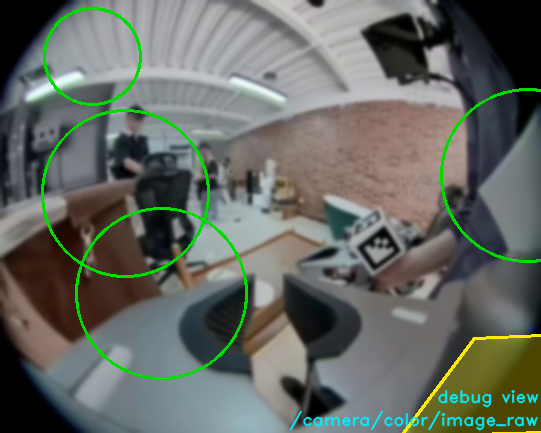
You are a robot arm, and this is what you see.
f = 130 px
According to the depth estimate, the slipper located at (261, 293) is 0.40 m from the camera.
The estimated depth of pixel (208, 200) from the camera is 2.23 m.
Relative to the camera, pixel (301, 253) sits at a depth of 0.65 m.
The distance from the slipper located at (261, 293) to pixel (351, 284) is 0.31 m.
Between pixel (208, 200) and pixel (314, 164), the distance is 2.30 m.
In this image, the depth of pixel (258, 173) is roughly 3.68 m.
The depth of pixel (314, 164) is 2.59 m.
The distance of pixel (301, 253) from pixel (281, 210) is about 2.13 m.
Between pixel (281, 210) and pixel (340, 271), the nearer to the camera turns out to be pixel (340, 271).
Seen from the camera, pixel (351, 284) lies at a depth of 0.20 m.
